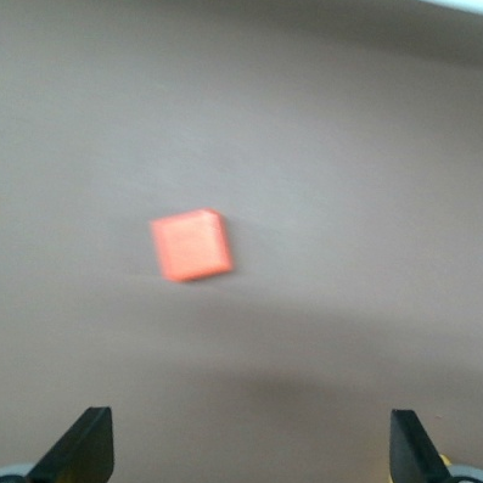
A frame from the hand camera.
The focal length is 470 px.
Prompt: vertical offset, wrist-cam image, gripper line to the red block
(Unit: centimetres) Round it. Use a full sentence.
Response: In gripper coordinates, the vertical delta from the gripper's pointing axis to the red block is 4 centimetres up.

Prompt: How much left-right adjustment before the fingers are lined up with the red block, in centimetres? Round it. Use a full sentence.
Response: Seen from the wrist camera, the red block is offset from the fingertips by 6 centimetres to the left.

